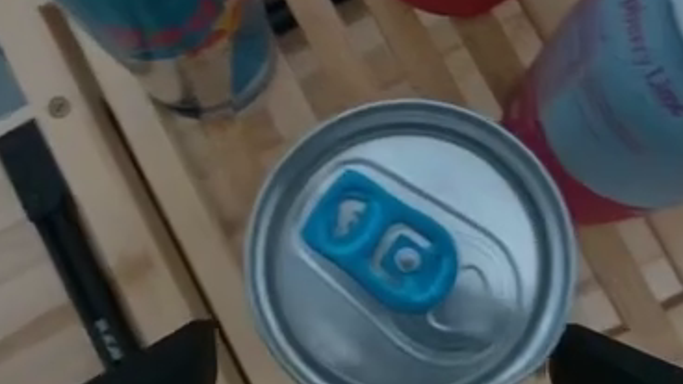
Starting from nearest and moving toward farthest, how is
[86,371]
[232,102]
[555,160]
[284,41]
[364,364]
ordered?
[364,364], [555,160], [232,102], [284,41], [86,371]

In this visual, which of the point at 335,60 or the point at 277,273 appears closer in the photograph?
the point at 277,273

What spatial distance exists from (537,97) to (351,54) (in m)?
0.086

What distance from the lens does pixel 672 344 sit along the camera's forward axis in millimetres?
221

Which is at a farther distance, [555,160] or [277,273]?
[555,160]

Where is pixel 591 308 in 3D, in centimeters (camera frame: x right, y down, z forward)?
(9.6, 4.5, 22.7)

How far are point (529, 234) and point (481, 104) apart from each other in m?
0.144

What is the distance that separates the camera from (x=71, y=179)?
24.0 cm

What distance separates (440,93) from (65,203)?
271 millimetres

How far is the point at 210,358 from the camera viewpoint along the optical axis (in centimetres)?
9.8

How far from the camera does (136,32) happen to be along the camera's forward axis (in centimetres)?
15.9

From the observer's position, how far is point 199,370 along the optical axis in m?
0.091

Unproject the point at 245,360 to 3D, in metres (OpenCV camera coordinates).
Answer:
(-0.037, 0.065, 0.226)

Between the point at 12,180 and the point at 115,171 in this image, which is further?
the point at 12,180

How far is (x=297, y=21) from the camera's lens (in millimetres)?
249

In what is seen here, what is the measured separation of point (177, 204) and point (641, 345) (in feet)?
0.611

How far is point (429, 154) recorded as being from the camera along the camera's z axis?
0.108 m

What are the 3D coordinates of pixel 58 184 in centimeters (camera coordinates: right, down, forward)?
(-18.3, -0.4, 39.0)

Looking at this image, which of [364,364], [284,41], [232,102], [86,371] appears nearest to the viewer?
[364,364]

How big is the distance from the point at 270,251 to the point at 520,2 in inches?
7.23

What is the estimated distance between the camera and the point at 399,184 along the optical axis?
0.352 ft

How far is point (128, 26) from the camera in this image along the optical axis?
0.155 metres

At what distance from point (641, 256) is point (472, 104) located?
8.7 cm
